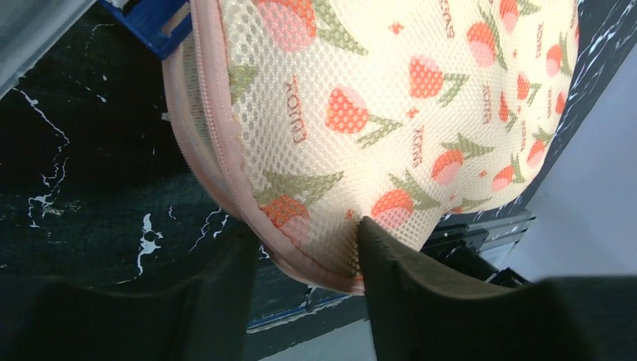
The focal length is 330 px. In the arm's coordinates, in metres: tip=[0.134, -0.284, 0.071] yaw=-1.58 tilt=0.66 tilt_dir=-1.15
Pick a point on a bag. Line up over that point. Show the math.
Bag: at (359, 108)
Spot straight below the gripper: (307, 222)
Error right in the image ≈ 0.023 m
Error up in the image ≈ 0.050 m
Image right, in the arm's axes = (cos(yaw), sin(yaw)) = (cos(-1.58), sin(-1.58)) = (-0.009, -1.000)
Image up, in the arm's axes = (-sin(yaw), cos(yaw)) = (1.000, -0.009)
Move = error right × image right + error up × image up = 0.023 × (-0.009, -1.000) + 0.050 × (1.000, -0.009) = (0.050, -0.023) m
New position = tip + move = (0.134, -0.284) + (0.050, -0.023) = (0.184, -0.307) m
Length of the move = √(0.050² + (-0.023)²) = 0.055 m
Already lined up (within 0.02 m)? 0.055 ≥ 0.02, so no
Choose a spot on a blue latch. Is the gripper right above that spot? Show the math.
Blue latch: at (144, 25)
Spot straight below the gripper: (307, 222)
Error right in the image ≈ -0.042 m
Error up in the image ≈ 0.083 m
Image right, in the arm's axes = (cos(yaw), sin(yaw)) = (cos(-1.58), sin(-1.58)) = (-0.009, -1.000)
Image up, in the arm's axes = (-sin(yaw), cos(yaw)) = (1.000, -0.009)
Move = error right × image right + error up × image up = -0.042 × (-0.009, -1.000) + 0.083 × (1.000, -0.009) = (0.083, 0.041) m
New position = tip + move = (0.134, -0.284) + (0.083, 0.041) = (0.217, -0.243) m
Length of the move = √(0.083² + 0.041²) = 0.093 m
Lined up (within 0.02 m)? 0.093 ≥ 0.02, so no
